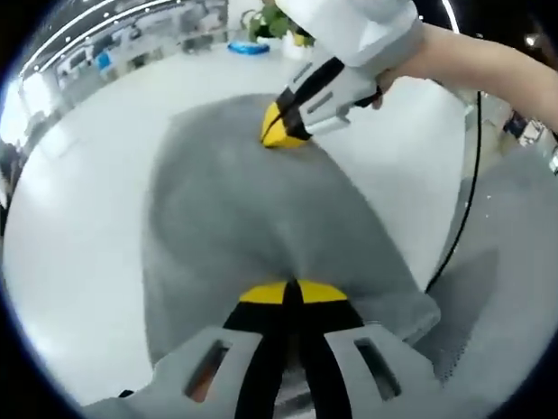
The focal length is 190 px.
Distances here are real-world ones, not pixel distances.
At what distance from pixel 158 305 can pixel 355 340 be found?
0.415 feet

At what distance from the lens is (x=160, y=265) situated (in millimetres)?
118

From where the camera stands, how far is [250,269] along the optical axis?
0.125 meters

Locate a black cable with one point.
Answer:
[470,197]

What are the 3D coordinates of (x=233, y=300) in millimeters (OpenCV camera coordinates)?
(-30, 59, 113)

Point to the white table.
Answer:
(93, 216)

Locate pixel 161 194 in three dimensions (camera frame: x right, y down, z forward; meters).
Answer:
(-0.107, -0.012, 0.151)

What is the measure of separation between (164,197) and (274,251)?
109 mm

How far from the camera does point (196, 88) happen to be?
1.049 ft

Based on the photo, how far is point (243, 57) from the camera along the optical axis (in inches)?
19.53

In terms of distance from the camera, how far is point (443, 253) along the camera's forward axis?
0.142 meters

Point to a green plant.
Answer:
(274, 23)

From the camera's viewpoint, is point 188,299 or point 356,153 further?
point 356,153

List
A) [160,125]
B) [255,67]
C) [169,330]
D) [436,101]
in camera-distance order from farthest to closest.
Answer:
[436,101], [255,67], [160,125], [169,330]

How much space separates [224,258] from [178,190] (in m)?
0.079

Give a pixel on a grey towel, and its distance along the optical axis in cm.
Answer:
[246, 207], 15.3 cm

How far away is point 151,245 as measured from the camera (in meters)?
0.126

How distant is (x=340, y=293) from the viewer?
8.9 cm

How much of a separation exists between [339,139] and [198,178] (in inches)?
6.99

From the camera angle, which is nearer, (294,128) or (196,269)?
(196,269)

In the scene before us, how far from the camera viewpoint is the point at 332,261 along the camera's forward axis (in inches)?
5.02
